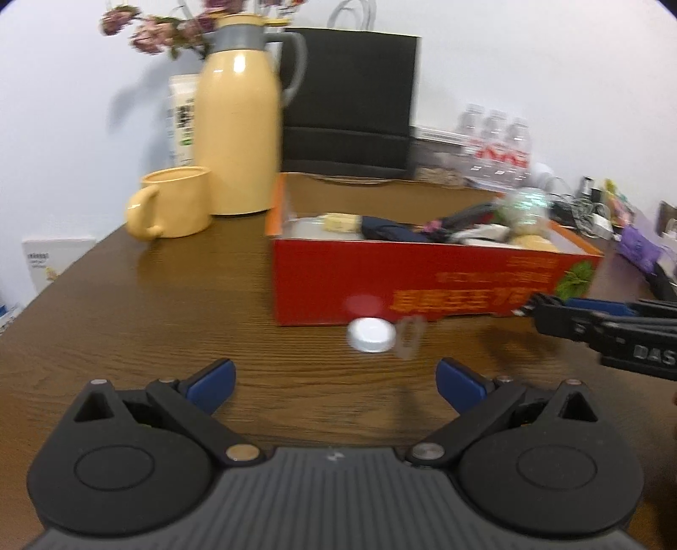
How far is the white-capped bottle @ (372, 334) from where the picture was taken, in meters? 0.218 m
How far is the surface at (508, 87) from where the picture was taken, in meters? 0.559 m
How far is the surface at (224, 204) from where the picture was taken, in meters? 0.427 m
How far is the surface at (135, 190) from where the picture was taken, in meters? 0.665 m
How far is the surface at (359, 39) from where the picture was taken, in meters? 0.443 m
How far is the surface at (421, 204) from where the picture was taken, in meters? 0.433 m
